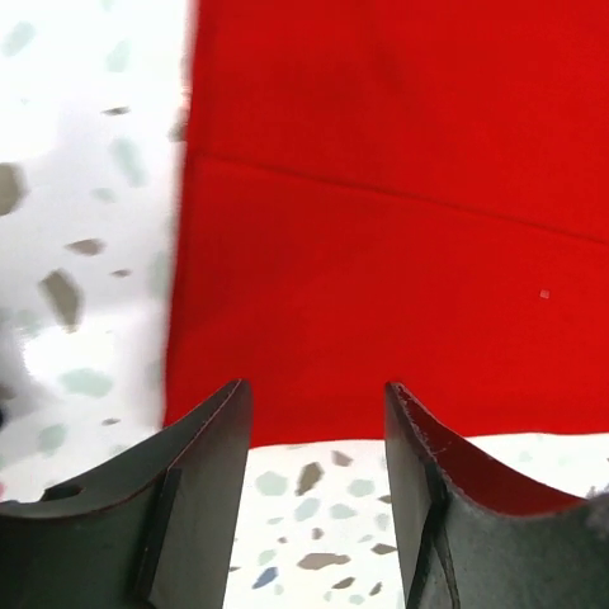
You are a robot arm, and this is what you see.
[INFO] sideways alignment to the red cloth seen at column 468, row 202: 70mm to the right
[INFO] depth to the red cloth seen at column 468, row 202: 240mm
